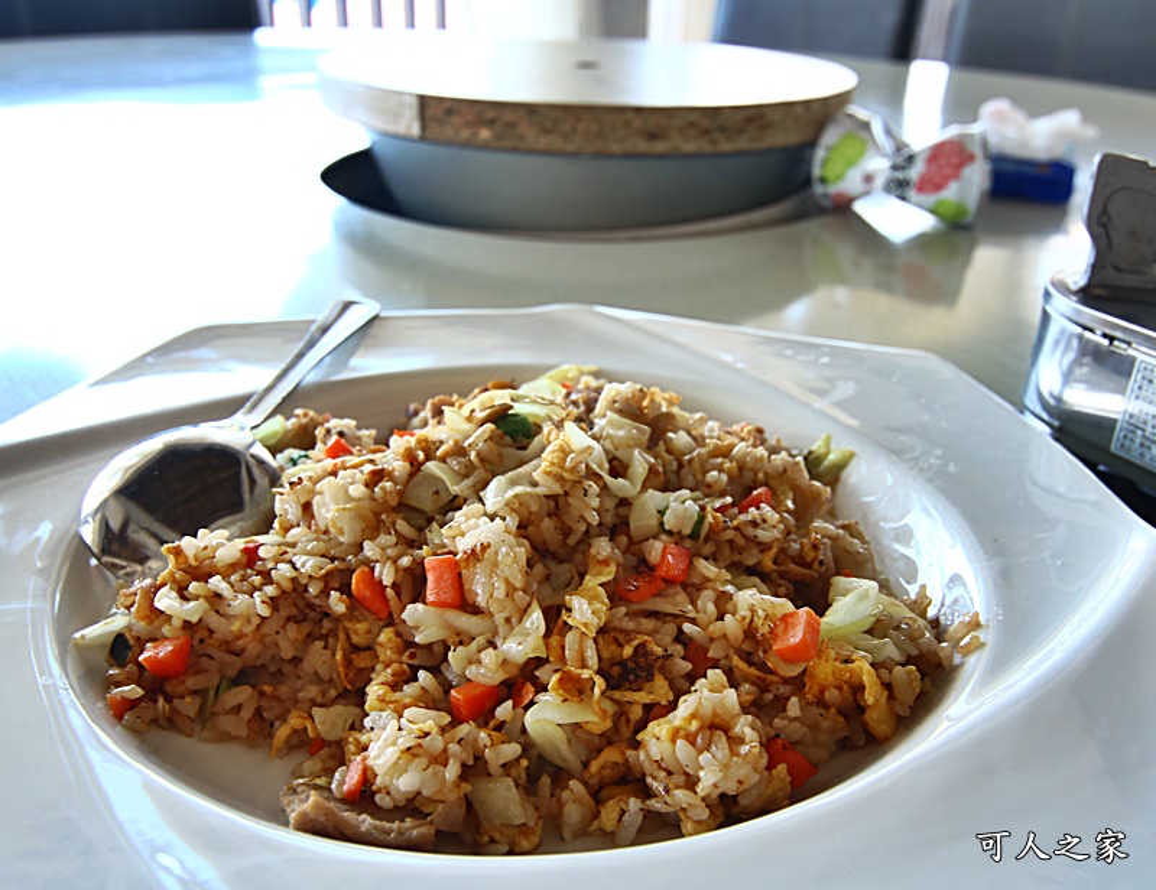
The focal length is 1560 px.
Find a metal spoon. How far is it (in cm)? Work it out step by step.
Position in the image: (201, 468)
Opposite edges: (100, 561), (380, 307)
Span in pixels = sqrt((380 - 100)**2 + (561 - 307)**2) = 378 px
True span ~ 8.8 cm
Distance from the camera = focal length * true span / span in pixels = 1560 * 8.8 / 378 = 36.3 cm
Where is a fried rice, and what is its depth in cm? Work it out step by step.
Position in the image: (533, 626)
Opposite edges: (114, 640), (974, 619)
Span in pixels = sqrt((974 - 114)**2 + (640 - 619)**2) = 860 px
True span ~ 18.3 cm
Distance from the camera = focal length * true span / span in pixels = 1560 * 18.3 / 860 = 33.2 cm
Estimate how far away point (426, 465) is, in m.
0.348
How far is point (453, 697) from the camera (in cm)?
32.1
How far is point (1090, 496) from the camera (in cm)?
34.9
